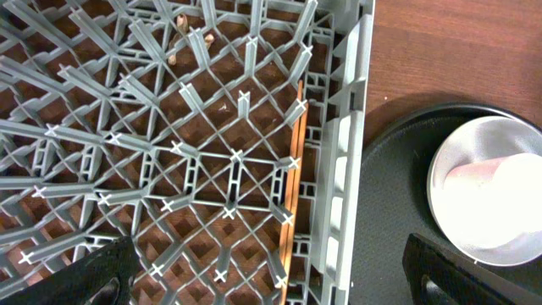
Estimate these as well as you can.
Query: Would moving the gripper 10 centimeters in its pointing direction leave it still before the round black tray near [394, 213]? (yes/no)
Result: Yes.
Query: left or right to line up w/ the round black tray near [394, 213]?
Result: Right, that's it.
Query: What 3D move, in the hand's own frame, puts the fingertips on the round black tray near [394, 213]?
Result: Shift 15.7 centimeters to the right, 15.0 centimeters down and 21.0 centimeters forward.
